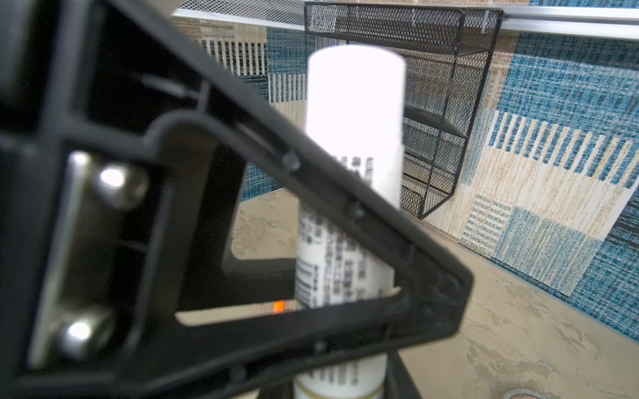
Depth comparison of the spot at (476, 36) and the spot at (351, 103): the farther is the spot at (476, 36).
From the viewpoint of this photo, the glue stick seen at (353, 123) is 60 millimetres away.
The spot at (575, 178) has a depth from the camera of 420 millimetres.
